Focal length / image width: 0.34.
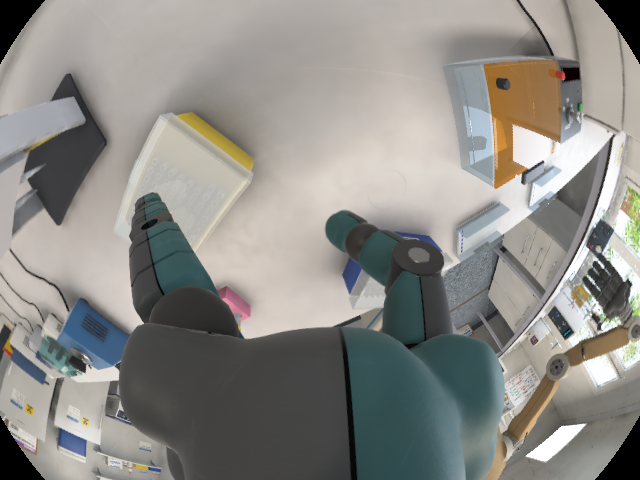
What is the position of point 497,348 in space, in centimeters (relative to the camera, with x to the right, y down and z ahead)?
(325.1, 198.7, 275.0)

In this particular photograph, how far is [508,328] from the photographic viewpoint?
2858mm

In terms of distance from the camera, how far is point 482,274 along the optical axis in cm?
218.1

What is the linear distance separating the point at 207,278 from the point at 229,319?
1.5cm

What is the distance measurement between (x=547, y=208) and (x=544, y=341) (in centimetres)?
240.6

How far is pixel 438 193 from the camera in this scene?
261 millimetres

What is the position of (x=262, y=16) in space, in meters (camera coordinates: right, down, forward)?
(-0.050, -0.194, 0.115)

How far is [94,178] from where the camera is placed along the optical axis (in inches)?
6.09

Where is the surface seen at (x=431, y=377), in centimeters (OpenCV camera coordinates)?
(2.0, 2.5, 3.1)

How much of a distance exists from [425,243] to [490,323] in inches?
185.40

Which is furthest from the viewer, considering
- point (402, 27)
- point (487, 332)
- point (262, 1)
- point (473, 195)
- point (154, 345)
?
point (487, 332)

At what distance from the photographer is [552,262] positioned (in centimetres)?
107.3

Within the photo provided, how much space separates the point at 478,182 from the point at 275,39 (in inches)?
12.46

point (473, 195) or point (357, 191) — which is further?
point (473, 195)

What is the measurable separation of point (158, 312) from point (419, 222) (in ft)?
0.995

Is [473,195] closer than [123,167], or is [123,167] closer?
[123,167]

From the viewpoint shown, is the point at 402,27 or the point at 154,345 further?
the point at 402,27

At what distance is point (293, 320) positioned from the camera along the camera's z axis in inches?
14.27

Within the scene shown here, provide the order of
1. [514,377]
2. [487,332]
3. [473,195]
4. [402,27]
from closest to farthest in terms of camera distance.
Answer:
[402,27]
[473,195]
[514,377]
[487,332]

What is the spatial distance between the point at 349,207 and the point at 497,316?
475.8 centimetres

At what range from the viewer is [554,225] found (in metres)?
1.065

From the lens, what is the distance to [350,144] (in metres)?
0.206

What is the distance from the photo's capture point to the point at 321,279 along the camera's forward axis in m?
0.312
